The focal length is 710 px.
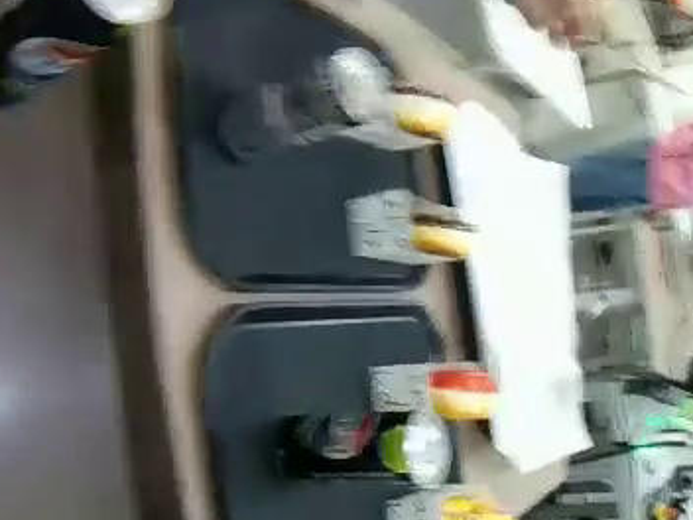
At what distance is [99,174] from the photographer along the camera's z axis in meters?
0.408

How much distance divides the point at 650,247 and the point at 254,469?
222.5 centimetres

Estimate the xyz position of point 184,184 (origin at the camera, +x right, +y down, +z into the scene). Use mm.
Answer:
(-108, -51, 466)

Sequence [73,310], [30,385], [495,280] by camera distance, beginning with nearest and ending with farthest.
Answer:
[30,385] < [73,310] < [495,280]

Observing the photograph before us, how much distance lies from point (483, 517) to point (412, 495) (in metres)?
0.067

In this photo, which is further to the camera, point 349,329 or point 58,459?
point 349,329

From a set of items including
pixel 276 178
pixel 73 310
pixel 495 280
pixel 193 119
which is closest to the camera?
pixel 73 310

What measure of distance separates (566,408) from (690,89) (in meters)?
3.454

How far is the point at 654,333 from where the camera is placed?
7.279 feet

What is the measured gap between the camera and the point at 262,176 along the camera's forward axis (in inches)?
21.30

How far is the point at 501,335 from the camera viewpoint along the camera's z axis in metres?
0.778

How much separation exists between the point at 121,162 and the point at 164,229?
0.058m

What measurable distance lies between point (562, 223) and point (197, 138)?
0.687 meters

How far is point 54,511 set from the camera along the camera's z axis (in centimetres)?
34.1

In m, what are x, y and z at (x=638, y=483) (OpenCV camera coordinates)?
(1.002, 0.759, 2.228)

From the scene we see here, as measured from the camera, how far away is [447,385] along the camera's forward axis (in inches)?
23.23

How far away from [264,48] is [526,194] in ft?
1.598

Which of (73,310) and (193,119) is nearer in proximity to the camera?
(73,310)

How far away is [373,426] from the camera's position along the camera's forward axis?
1.470 feet

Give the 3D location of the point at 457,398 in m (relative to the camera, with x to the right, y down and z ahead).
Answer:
(0.092, 0.115, 0.581)

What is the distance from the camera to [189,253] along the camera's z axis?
18.32 inches

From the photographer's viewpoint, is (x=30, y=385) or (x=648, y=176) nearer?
(x=30, y=385)

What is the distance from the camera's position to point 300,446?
47.5 centimetres
